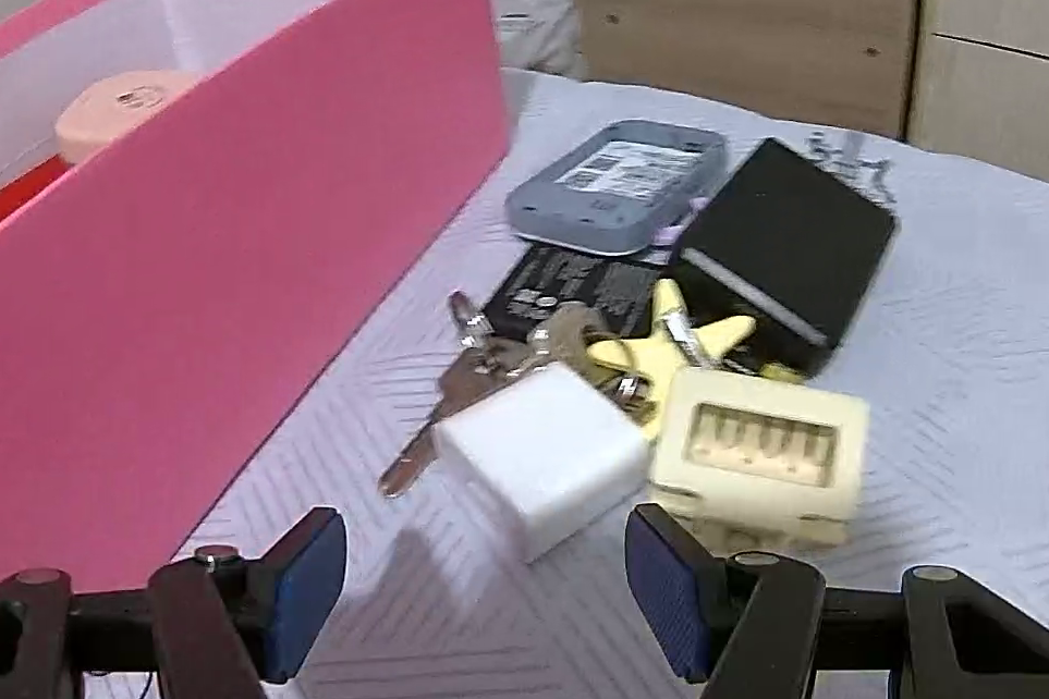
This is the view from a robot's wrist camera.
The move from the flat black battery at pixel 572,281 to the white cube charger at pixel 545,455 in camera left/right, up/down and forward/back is 1.6 centimetres to the left, 4.7 centimetres down and 8.2 centimetres back.
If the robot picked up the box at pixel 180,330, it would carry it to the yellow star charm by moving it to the right in the frame.
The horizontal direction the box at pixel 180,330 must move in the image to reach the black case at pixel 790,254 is right.
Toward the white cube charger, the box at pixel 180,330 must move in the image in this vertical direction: down.
